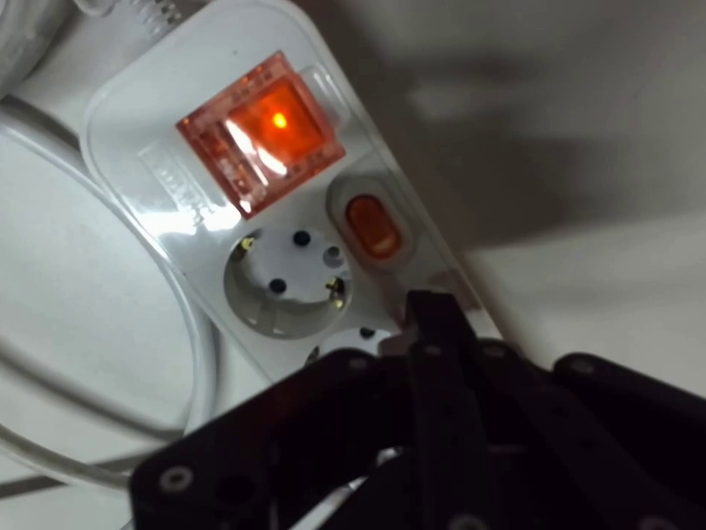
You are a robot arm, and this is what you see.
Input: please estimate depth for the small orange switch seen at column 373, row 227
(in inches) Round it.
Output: Looks like 6 in.
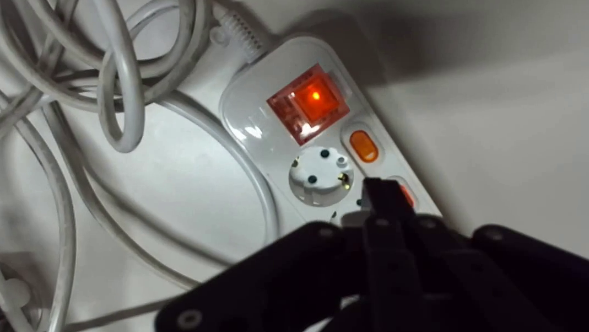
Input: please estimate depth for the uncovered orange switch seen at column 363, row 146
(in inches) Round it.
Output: Looks like 9 in.
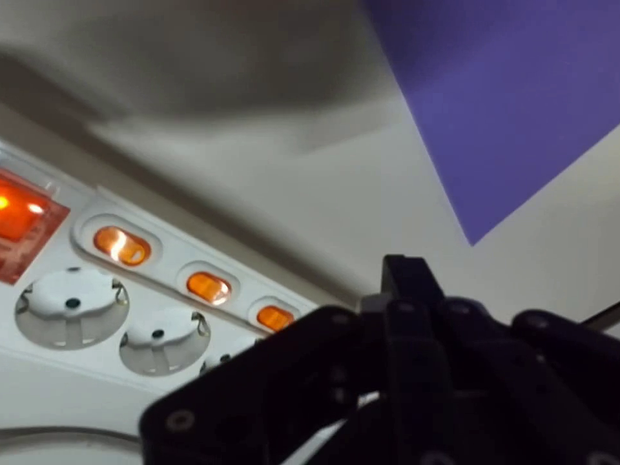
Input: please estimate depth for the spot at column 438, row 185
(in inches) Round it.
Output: Looks like 11 in.
